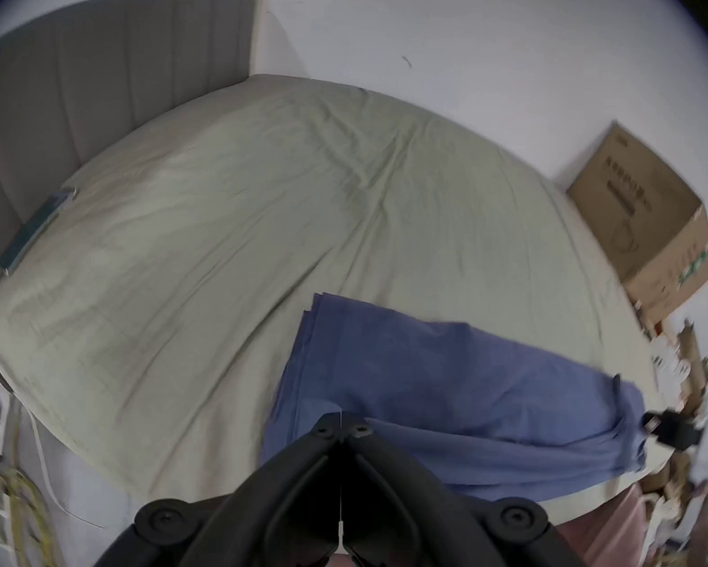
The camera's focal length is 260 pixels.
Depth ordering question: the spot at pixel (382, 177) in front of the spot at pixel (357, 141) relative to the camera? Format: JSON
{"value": true}

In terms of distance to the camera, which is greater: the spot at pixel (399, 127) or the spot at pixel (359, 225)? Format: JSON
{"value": "spot at pixel (399, 127)"}

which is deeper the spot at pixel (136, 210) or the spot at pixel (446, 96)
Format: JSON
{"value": "spot at pixel (446, 96)"}

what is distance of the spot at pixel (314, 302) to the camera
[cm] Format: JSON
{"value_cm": 19.5}

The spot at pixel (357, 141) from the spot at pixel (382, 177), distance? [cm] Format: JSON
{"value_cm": 12.3}

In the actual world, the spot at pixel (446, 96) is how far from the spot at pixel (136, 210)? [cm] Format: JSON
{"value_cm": 105.6}

